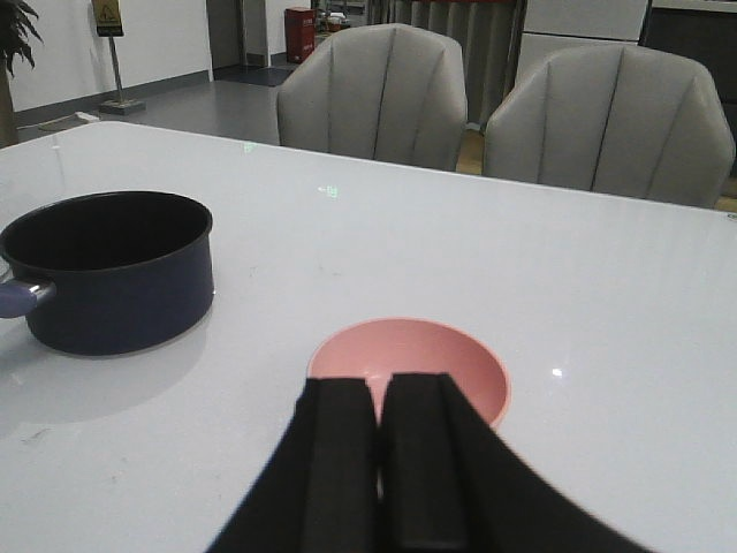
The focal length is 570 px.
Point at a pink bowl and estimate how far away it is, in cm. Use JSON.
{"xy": [372, 350], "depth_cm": 42.9}
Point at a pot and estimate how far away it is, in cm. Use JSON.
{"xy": [73, 294], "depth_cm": 43.2}
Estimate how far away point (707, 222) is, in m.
0.776
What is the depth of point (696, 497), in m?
0.367
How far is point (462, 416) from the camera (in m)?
0.092
